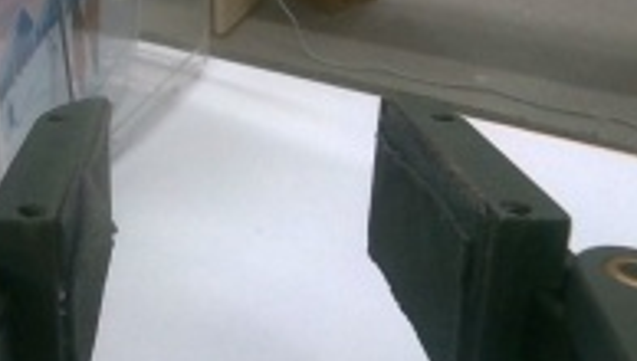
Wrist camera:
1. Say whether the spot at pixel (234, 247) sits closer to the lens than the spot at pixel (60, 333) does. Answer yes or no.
no
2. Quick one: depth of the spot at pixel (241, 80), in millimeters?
453 millimeters
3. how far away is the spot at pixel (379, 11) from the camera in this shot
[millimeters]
2059 millimeters
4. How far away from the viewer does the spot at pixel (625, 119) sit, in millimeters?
1717 millimeters
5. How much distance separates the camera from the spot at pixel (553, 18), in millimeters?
2102 millimeters
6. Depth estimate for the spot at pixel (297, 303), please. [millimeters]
314 millimeters
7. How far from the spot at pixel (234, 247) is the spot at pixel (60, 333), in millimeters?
265 millimeters
